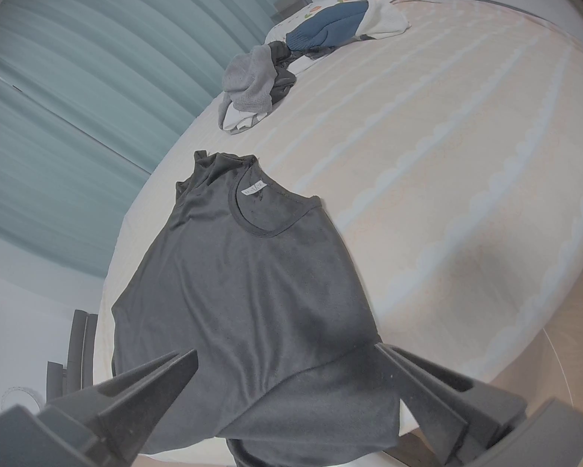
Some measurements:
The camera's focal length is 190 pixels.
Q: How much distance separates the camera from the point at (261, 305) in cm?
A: About 17.1 centimeters.
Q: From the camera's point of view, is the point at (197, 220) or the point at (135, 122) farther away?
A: The point at (135, 122).
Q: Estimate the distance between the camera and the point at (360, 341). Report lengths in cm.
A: About 11.1 centimeters.
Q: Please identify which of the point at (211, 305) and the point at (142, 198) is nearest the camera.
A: The point at (211, 305).
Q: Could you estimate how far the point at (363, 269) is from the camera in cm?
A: About 14.2 centimeters.
